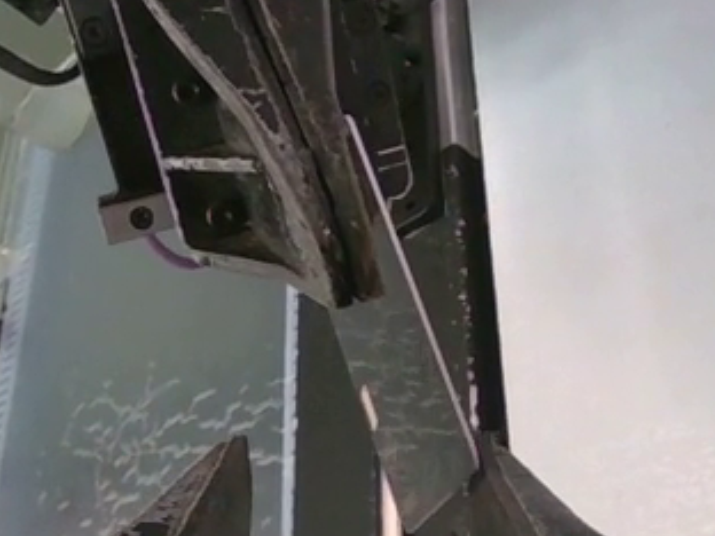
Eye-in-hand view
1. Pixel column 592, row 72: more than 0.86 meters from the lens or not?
No
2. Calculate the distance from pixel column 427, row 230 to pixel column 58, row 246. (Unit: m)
About 0.441 meters apart.
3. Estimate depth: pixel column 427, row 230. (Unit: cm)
Its depth is about 52.1 centimeters.
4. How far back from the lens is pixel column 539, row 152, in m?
About 0.487 meters.
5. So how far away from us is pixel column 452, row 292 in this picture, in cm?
49.0 centimeters or so.
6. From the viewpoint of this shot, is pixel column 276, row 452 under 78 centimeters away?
Yes
